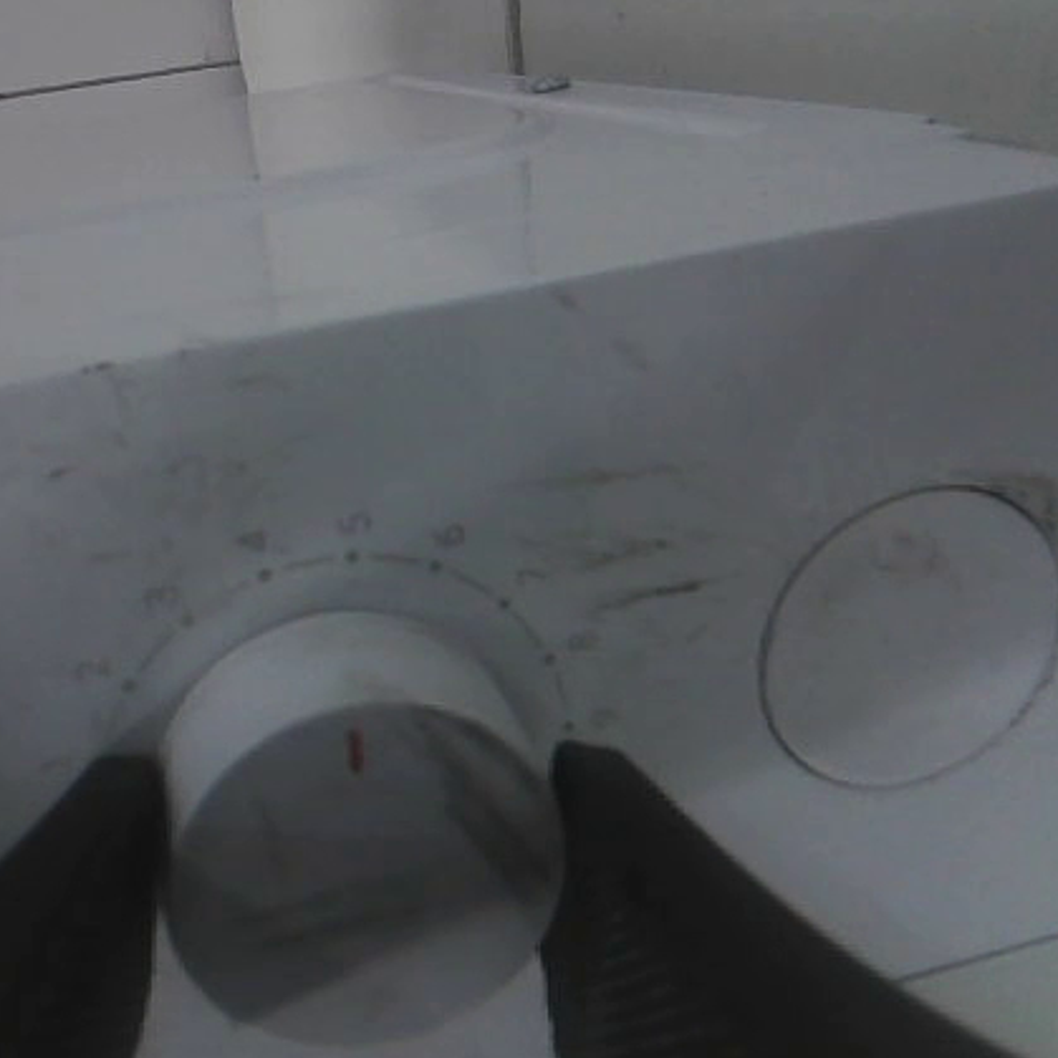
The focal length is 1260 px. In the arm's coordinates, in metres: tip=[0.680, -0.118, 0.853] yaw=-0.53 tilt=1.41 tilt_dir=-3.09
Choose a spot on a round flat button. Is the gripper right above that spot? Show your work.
Round flat button: at (912, 637)
Where the gripper would land: (345, 836)
Offset right in the image ≈ -0.010 m (measured in the arm's xy plane; from this camera angle, the point appears right of the landing spot)
Offset up in the image ≈ 0.000 m
Image right, in the arm's axes = (cos(yaw), sin(yaw)) = (cos(-0.53), sin(-0.53)) = (0.863, -0.506)
Image up, in the arm's axes = (-sin(yaw), cos(yaw)) = (0.506, 0.863)
Move = offset right × image right + offset up × image up = -0.010 × (0.863, -0.506) + 0.000 × (0.506, 0.863) = (-0.009, 0.005) m
New position = tip + move = (0.680, -0.118) + (-0.009, 0.005) = (0.671, -0.113) m
Distance to move = √((-0.009)² + 0.005²) = 0.010 m
Lined up (within 0.02 m)? 0.010 < 0.02, so yes
